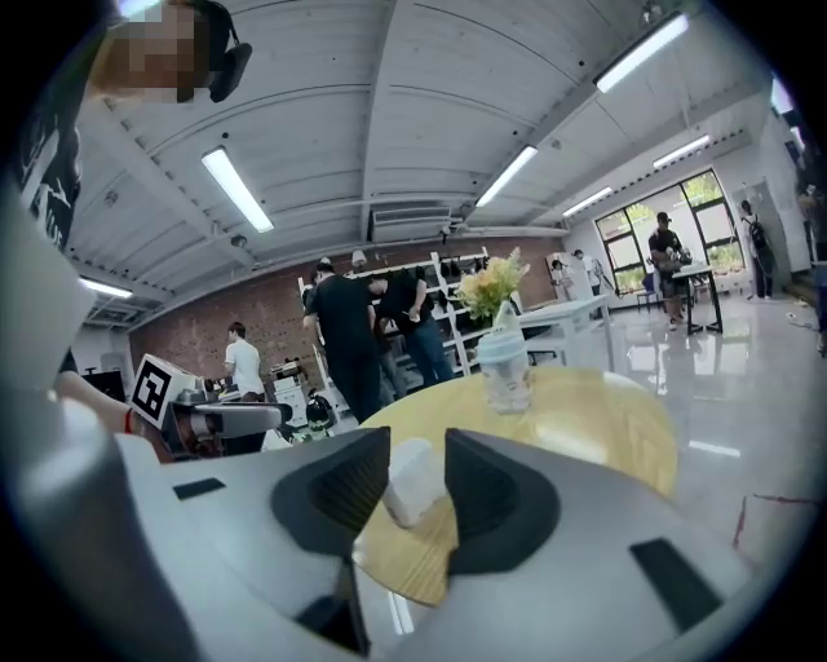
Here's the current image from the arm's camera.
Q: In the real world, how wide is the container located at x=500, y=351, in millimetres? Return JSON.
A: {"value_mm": 88}
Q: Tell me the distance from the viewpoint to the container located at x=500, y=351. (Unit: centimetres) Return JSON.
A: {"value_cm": 32.9}
